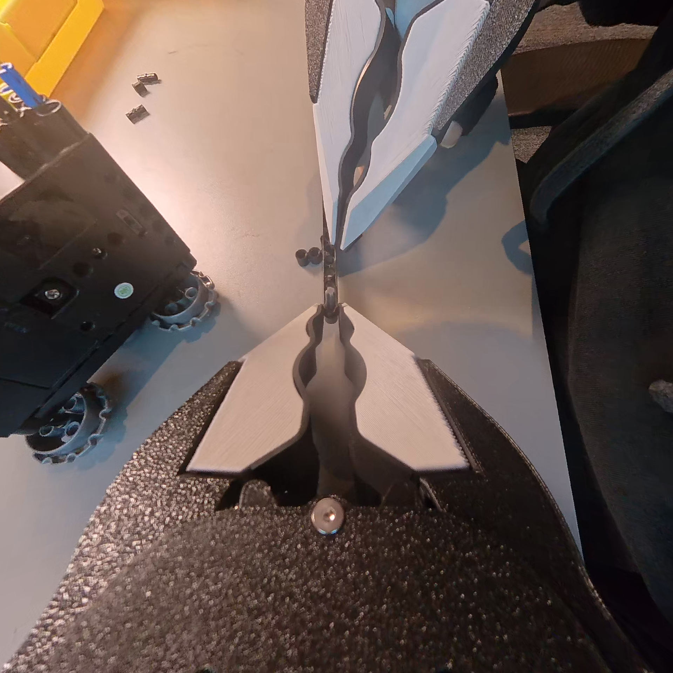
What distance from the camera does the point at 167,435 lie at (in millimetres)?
71

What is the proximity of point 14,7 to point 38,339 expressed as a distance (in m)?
0.29

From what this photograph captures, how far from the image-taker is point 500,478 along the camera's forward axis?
62 mm

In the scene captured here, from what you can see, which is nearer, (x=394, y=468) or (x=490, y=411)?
(x=394, y=468)

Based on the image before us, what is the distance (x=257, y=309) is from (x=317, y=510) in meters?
0.14

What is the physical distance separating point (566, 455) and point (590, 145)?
140mm

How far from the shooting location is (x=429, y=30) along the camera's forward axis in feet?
0.35

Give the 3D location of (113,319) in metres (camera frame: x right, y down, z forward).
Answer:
(-0.098, -0.008, 0.124)

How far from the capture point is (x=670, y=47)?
11.6 cm

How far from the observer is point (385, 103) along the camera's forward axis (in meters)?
0.15

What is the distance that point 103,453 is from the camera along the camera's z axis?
5.98 inches

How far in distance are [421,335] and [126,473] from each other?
5.43 inches

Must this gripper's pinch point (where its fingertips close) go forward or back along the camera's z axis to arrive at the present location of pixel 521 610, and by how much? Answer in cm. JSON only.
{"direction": "back", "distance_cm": 11.1}

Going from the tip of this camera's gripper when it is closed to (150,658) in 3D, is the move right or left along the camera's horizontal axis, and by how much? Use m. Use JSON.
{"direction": "left", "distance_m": 0.025}

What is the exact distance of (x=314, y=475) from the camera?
140 mm

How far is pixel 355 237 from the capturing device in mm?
152

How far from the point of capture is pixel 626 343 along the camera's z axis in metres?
0.12

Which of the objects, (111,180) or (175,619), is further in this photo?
(111,180)

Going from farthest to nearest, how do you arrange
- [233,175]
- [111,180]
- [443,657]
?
[233,175]
[111,180]
[443,657]

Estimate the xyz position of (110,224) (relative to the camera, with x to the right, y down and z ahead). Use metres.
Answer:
(-0.085, -0.042, 0.106)

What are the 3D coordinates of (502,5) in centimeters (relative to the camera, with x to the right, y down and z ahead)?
(5.7, -11.3, 9.7)

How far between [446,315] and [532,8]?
0.12 m

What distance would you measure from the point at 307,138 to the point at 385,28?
0.11 m

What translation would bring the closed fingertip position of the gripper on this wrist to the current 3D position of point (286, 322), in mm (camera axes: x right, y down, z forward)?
(-29, 6, 15)

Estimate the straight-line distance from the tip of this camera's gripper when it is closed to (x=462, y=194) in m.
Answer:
0.12

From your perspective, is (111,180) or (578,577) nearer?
(578,577)

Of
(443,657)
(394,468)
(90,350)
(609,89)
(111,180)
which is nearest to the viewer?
(443,657)
